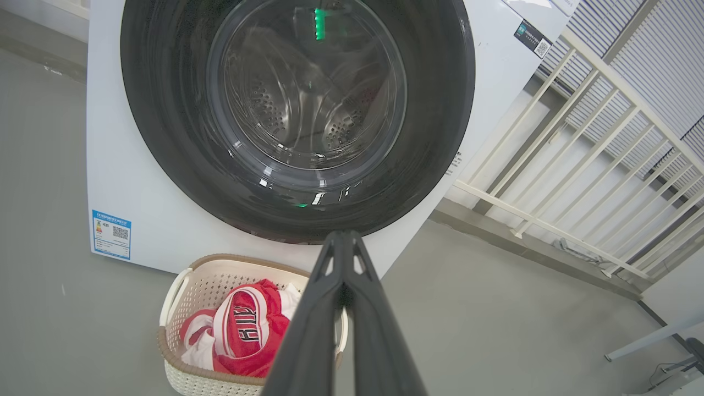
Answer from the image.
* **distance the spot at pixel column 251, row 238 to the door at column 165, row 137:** 0.239 m
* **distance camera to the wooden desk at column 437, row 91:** No wooden desk in view
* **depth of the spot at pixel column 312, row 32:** 0.383 m
